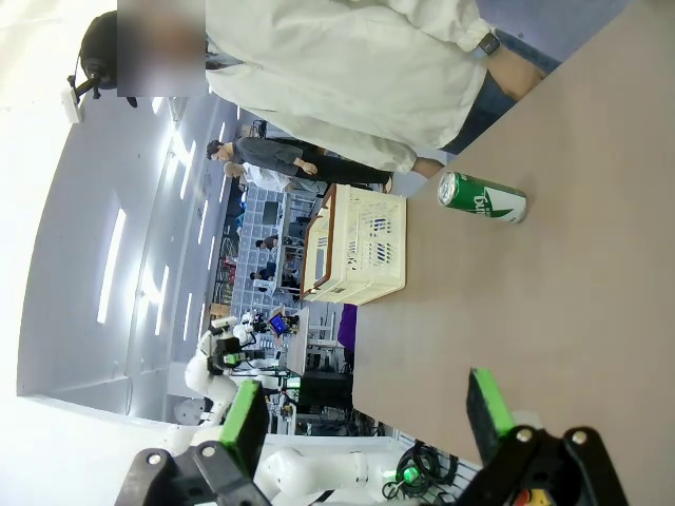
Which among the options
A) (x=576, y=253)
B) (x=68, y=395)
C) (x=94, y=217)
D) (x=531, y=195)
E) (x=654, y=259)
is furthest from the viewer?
(x=94, y=217)

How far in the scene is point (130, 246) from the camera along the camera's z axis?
3385mm

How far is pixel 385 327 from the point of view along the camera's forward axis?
103.8cm

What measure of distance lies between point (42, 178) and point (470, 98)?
2.220 m

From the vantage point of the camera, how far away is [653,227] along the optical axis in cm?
31.4

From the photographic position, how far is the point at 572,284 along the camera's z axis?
1.418ft

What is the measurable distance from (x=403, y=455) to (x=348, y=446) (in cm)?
116.7

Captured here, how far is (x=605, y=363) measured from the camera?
356 millimetres

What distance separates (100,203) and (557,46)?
10.248 ft

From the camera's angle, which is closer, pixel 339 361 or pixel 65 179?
pixel 65 179

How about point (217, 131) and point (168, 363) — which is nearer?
point (168, 363)

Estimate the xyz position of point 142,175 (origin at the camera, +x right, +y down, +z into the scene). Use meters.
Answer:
(-1.944, -0.839, 3.430)

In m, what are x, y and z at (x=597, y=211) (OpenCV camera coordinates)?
(0.327, -0.060, 0.400)

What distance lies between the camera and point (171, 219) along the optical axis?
466.3 centimetres

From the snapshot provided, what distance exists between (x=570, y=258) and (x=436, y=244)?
0.392 metres

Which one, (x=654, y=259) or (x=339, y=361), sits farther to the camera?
(x=339, y=361)

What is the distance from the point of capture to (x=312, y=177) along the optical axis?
3.135 metres

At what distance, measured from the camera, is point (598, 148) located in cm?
39.9

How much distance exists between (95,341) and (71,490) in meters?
1.522

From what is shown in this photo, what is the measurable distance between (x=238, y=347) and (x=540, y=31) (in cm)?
193.8

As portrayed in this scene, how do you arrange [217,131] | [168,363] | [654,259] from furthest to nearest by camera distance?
[217,131], [168,363], [654,259]

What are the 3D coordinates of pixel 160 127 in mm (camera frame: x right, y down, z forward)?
(-1912, -1435, 3677)

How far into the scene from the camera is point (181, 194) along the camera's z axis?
5.047 m
